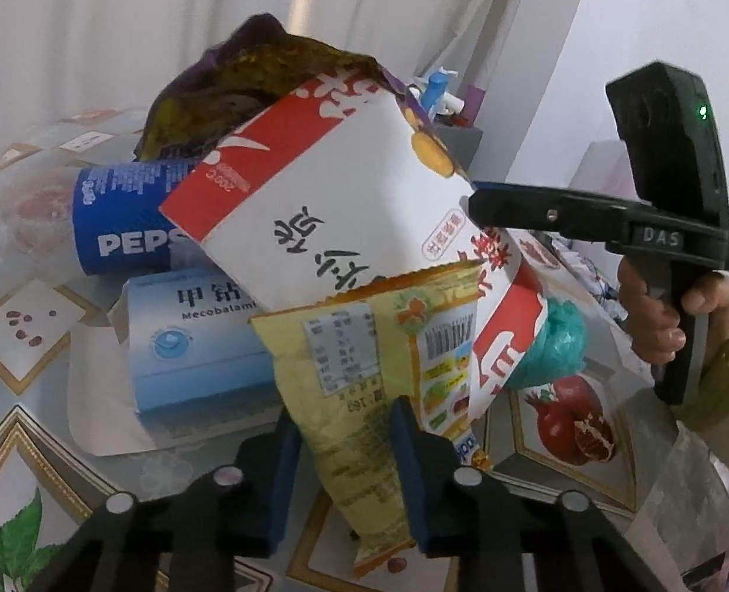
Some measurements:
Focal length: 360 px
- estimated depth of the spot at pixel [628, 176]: 117 cm
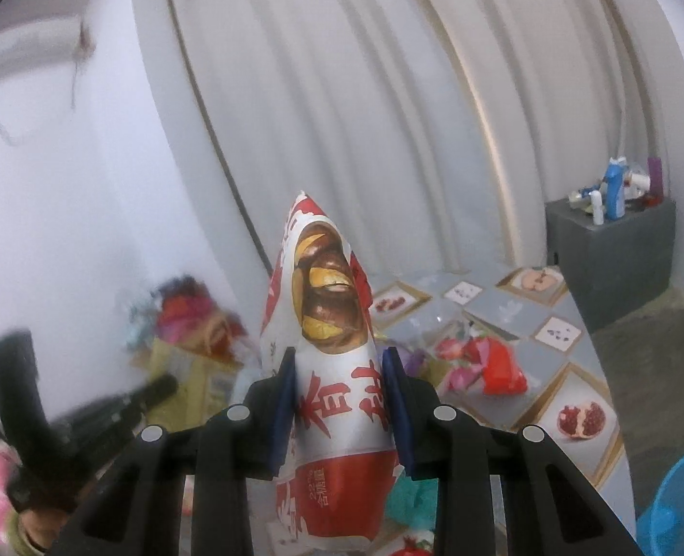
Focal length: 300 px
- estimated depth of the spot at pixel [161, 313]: 125 cm
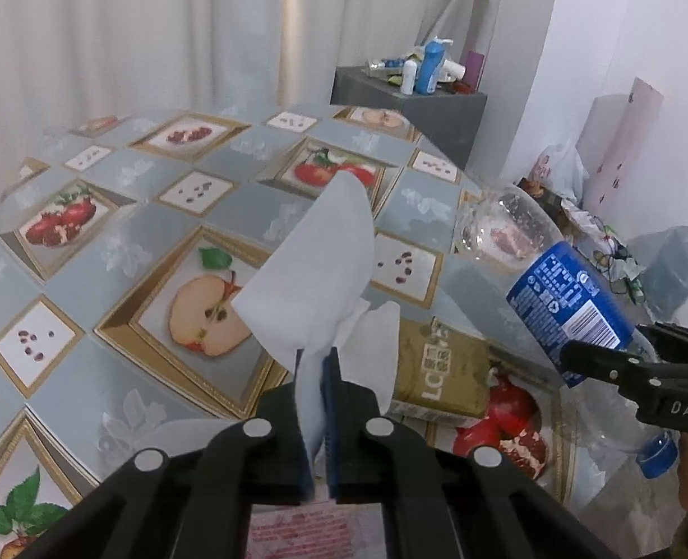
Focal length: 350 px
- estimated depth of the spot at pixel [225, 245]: 27 cm
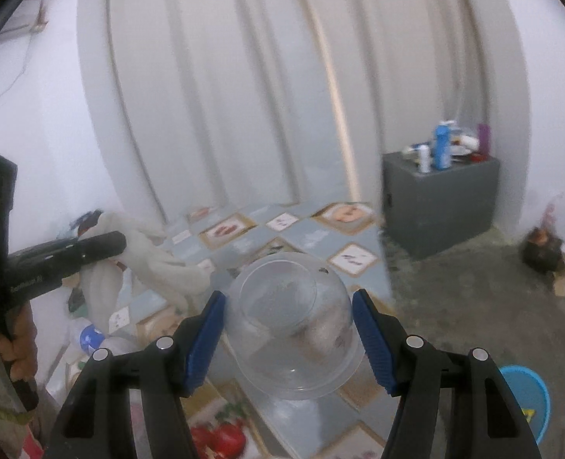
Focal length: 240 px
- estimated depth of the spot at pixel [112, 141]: 102 cm
